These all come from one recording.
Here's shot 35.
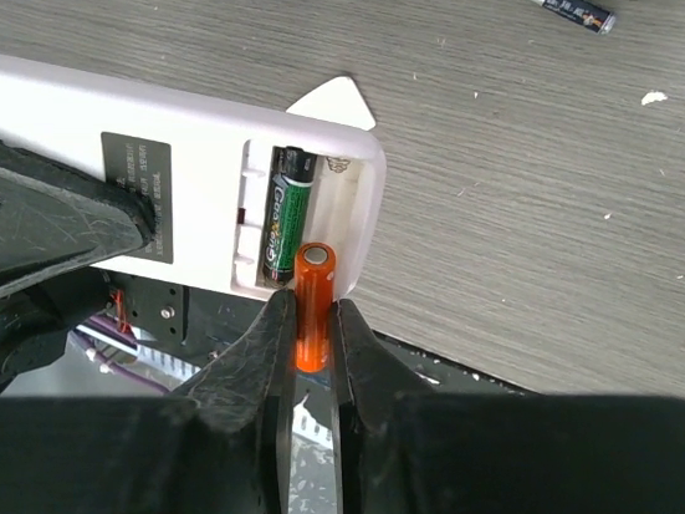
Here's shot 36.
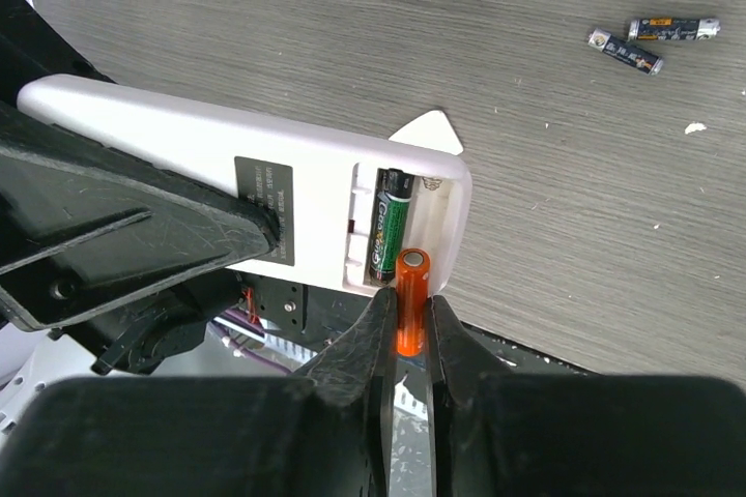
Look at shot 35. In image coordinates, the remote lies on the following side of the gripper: left.
